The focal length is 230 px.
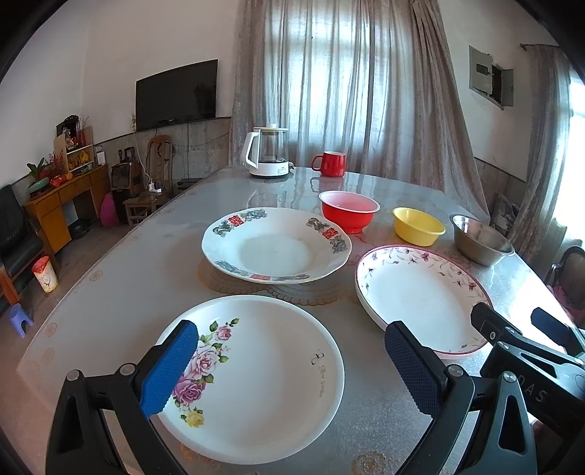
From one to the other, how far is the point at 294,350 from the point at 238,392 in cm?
6.1

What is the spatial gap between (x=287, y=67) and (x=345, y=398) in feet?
6.728

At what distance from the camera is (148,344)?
0.180m

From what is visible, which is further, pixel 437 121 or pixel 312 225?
pixel 437 121

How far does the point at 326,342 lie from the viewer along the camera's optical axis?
173 millimetres

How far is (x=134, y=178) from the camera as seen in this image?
6.206 feet

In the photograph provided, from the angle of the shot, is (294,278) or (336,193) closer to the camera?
(294,278)

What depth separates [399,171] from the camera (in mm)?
1628

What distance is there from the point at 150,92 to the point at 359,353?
261.2 cm

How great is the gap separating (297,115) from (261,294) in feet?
5.921

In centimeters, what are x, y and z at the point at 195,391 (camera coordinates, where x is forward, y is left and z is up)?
(14.3, 7.6, -10.9)

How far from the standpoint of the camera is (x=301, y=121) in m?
1.618

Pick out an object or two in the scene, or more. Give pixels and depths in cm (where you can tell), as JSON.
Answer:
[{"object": "red mug", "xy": [331, 164], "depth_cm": 73.3}, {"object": "rose-print plate", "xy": [256, 376], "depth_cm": 16.4}, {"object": "wooden cabinet", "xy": [62, 204]}, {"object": "glass kettle", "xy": [267, 151]}]

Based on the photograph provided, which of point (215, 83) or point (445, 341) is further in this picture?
point (215, 83)

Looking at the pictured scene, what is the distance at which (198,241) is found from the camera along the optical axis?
0.347 meters

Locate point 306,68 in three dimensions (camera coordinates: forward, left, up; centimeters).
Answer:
(135.0, -13.1, 151.5)

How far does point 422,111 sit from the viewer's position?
1.323m

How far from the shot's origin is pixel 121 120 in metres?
1.643
